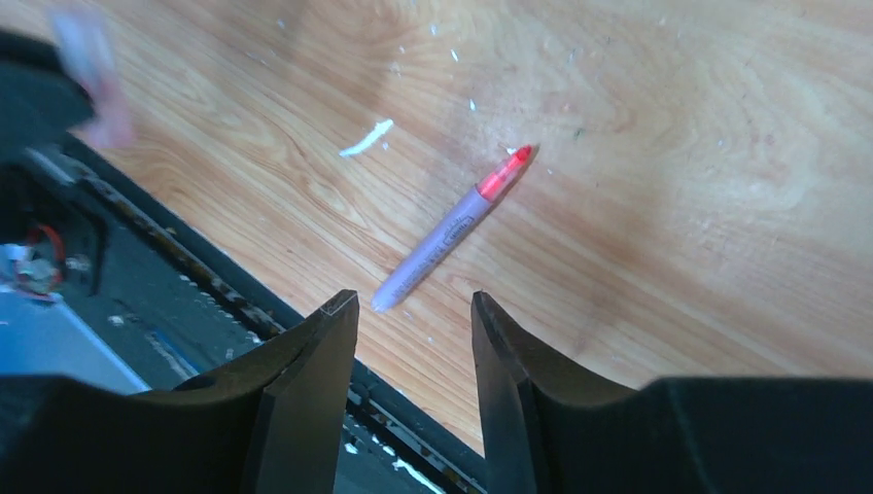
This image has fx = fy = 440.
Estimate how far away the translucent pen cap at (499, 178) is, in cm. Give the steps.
Physical size ≈ 2.6 cm
Opposite edges: (482, 196), (531, 147)
Apparent size = sqrt((531 - 482)^2 + (196 - 147)^2) = 69 px
Depth = focal length * physical size / apparent size = 440 * 2.6 / 69 = 16.6 cm
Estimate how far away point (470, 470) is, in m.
0.246
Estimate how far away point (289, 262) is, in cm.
24.9
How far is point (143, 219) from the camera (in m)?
0.317
